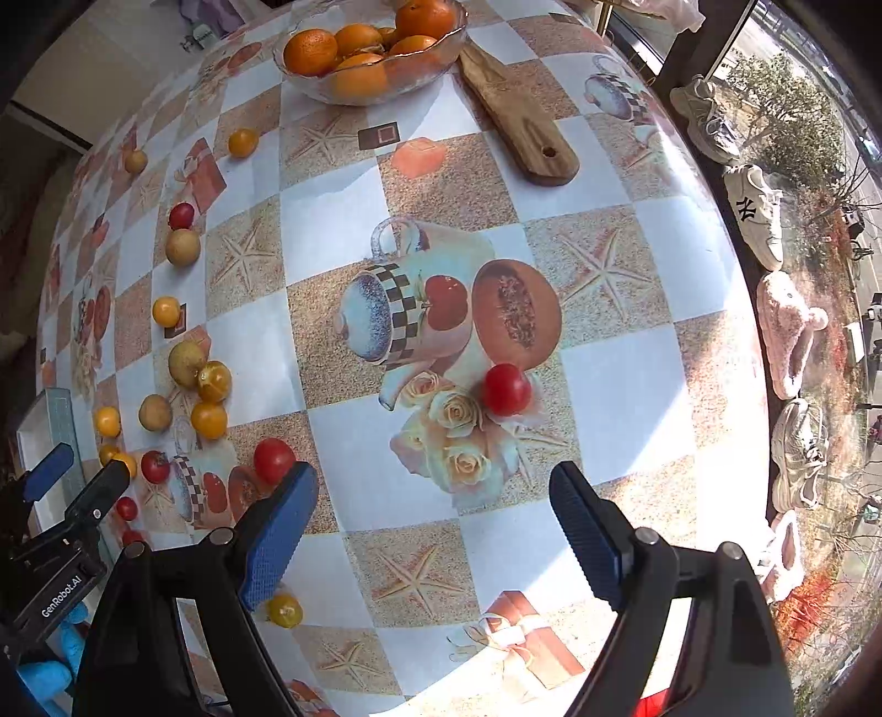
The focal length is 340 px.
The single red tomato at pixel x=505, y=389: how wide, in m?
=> I'd estimate 0.022 m.
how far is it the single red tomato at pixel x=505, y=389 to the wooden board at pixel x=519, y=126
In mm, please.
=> That's roughly 144 mm.
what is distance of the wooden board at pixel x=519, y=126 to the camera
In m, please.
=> Roughly 0.146 m from the viewpoint.
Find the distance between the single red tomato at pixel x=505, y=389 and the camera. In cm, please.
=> 13.6 cm.
